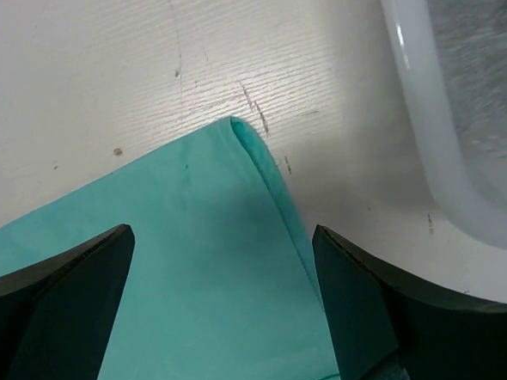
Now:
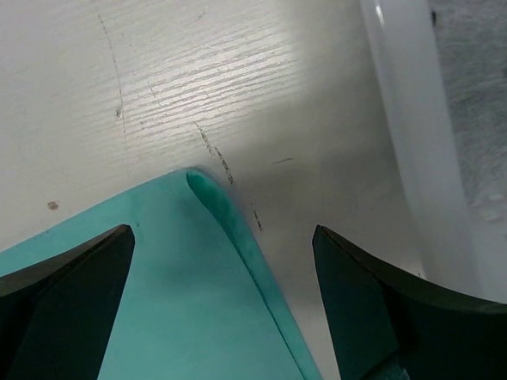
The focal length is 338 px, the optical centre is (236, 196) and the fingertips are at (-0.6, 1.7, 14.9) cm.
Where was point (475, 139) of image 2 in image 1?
[470, 82]
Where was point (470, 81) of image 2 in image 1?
[463, 33]
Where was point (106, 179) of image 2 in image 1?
[164, 128]
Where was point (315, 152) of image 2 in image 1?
[337, 106]
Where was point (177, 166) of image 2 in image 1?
[223, 116]
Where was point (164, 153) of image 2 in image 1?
[212, 107]
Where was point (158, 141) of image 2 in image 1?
[208, 96]
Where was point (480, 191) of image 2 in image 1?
[475, 122]
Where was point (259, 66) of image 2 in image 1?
[294, 34]
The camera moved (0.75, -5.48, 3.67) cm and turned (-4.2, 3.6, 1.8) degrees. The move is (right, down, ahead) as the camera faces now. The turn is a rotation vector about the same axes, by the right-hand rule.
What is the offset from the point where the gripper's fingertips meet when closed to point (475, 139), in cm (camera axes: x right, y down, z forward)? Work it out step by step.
Same point in image 1: (470, 82)
Lens distortion: small
Corrected for the turn = (470, 82) rotated by (4.2, -3.6, -1.8) degrees = (442, 52)
Shift in y = 52 - 139 = -87 px
Pixels from centre = 52 - 196 = -144 px
Depth = (focal length · move down - pixels from centre · move ahead) / shift = (338 · (-5.48) - (-144) · 3.67) / (-87) = (-1852.24 - (-528.48)) / (-87) = -1323.76 / (-87) = 15.2 cm
Right of the camera ≈ 10.9 cm
Down from the camera ≈ -2.6 cm
From the fingertips = (right, down, depth) - fingertips = (10.9, -2.6, 15.2) - (-0.6, 1.7, 14.9) = (11.5, -4.3, 0.3) cm
Between the fingers? no
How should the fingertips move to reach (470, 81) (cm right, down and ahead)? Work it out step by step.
Same point in image 1: (463, 33)
Lens distortion: small
Corrected for the turn = (463, 33) rotated by (4.2, -3.6, -1.8) degrees = (436, 2)
Shift in y = 2 - 81 = -79 px
Pixels from centre = 2 - 196 = -194 px
Depth = (focal length · move down - pixels from centre · move ahead) / shift = (338 · (-5.48) - (-194) · 3.67) / (-79) = (-1852.24 - (-711.98)) / (-79) = -1140.26 / (-79) = 14.4 cm
Right of the camera ≈ 10.1 cm
Down from the camera ≈ -5.0 cm
From the fingertips = (right, down, depth) - fingertips = (10.1, -5.0, 14.4) - (-0.6, 1.7, 14.9) = (10.7, -6.7, -0.5) cm
Between the fingers? no
